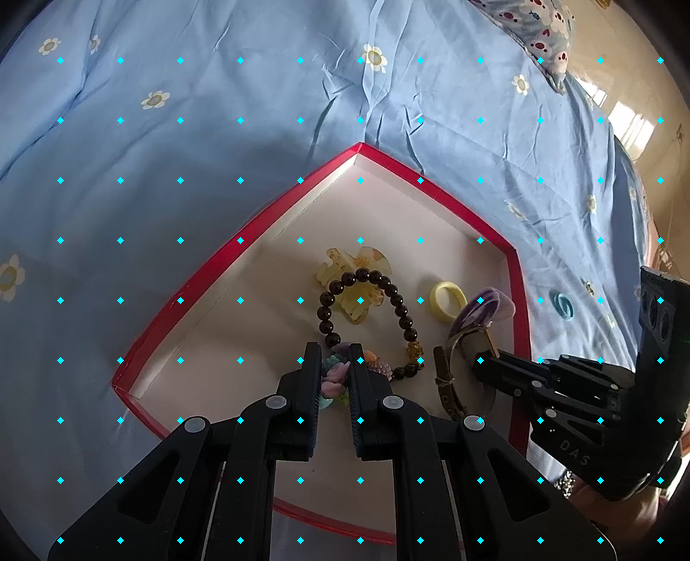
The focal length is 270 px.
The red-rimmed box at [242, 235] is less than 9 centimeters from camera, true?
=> No
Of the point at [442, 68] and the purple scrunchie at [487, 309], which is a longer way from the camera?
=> The point at [442, 68]
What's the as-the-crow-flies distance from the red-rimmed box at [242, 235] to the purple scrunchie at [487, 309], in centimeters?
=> Approximately 15.3 centimeters
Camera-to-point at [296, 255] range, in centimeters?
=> Approximately 17.0 centimeters
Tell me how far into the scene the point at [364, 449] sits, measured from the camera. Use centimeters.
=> Approximately 6.3 centimeters
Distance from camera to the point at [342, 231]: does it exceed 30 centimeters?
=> No
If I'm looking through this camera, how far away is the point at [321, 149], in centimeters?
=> Approximately 29.7 centimeters
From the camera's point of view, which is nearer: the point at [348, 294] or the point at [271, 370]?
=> The point at [271, 370]
